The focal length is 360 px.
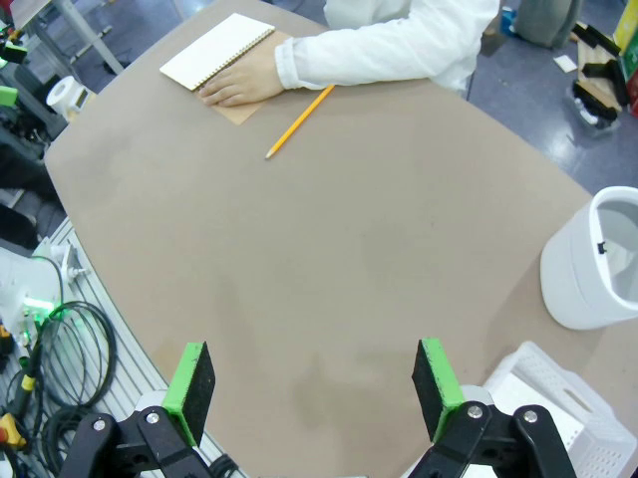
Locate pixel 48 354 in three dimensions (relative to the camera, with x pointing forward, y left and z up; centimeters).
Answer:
(61.8, 60.0, -23.6)

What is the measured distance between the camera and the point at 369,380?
0.398m

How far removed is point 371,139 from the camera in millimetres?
503

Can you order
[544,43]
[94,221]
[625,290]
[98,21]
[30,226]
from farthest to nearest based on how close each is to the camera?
[98,21]
[30,226]
[544,43]
[94,221]
[625,290]

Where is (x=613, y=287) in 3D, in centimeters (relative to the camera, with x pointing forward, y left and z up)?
(33.9, -36.1, -4.9)

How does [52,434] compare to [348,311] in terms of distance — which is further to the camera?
[52,434]

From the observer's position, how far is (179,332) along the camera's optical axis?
1.481 ft

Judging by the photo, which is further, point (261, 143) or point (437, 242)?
point (261, 143)

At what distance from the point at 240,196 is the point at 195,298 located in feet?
0.509

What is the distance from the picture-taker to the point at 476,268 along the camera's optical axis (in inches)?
16.60

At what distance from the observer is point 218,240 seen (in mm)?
486

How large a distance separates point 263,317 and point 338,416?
0.152 meters

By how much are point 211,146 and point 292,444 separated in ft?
1.460

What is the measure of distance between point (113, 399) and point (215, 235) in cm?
41.4

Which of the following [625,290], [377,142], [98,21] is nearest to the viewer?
[625,290]

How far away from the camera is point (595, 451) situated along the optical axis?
0.996 feet

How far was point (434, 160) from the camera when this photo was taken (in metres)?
0.478

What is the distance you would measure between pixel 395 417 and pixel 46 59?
2.573m

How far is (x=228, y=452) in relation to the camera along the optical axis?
1.280ft

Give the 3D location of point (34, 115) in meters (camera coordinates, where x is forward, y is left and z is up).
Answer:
(1.718, 1.860, 0.865)

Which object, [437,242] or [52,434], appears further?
[52,434]

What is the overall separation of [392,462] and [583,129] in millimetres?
1828

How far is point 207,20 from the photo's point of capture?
2.229 ft
